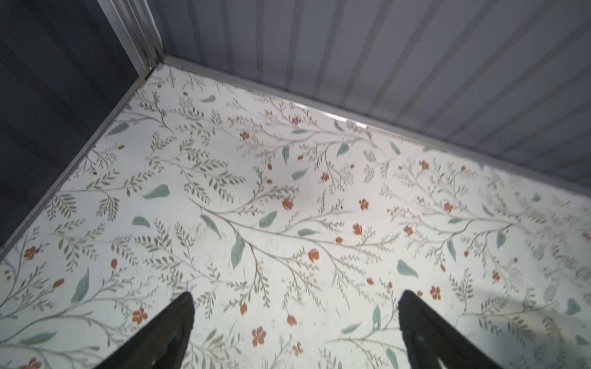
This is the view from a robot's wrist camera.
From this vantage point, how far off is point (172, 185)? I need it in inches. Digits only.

11.2

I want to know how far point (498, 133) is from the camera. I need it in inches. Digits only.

15.3

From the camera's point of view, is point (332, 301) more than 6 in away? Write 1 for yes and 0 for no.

1

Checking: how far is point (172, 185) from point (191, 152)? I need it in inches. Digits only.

2.1

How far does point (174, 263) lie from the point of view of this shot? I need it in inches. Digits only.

9.7

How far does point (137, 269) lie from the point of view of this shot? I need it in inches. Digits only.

9.3

